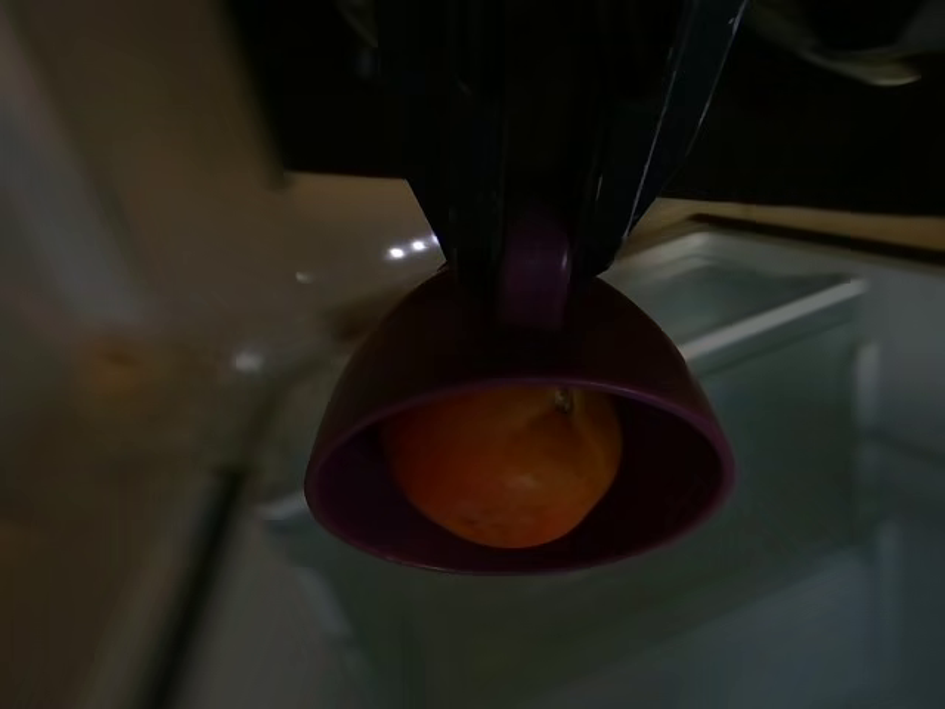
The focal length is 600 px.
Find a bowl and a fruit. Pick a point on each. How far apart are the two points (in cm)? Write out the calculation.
Bowl: pixel (517, 349), depth ~ 7.7 cm
Fruit: pixel (501, 461), depth ~ 9.8 cm
Gap across the image ~ 1.8 cm
Depth gap = 9.8 - 7.7 = 2.1 cm
Total distance = sqrt(gap across the image**2 + depth gap**2) = sqrt(1.8**2 + 2.1**2) = 2.8 cm
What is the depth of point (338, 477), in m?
0.11
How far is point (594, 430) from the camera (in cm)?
10.5
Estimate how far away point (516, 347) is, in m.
0.08
